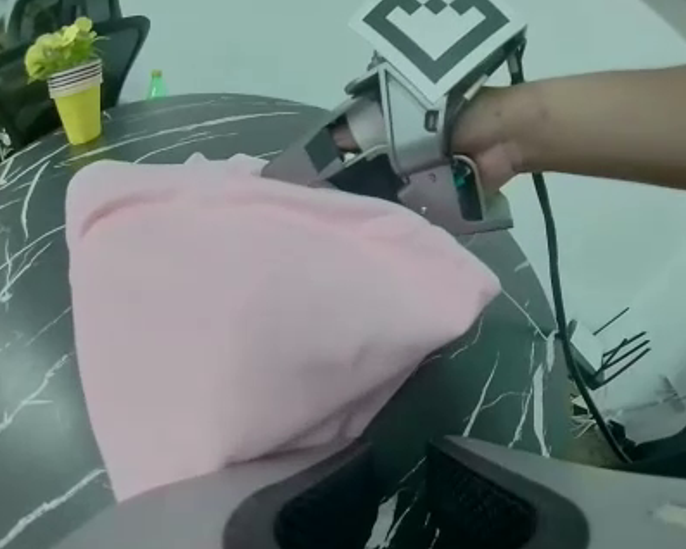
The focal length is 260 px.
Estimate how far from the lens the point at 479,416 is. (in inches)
5.5 inches.

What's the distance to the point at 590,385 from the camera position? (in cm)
55.9 centimeters.

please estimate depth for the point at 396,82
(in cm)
11.7 centimeters.

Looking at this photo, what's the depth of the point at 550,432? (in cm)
13.5 centimeters.

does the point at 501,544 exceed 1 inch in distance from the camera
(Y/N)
Y.

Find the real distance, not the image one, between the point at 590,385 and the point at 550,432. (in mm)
796 millimeters.

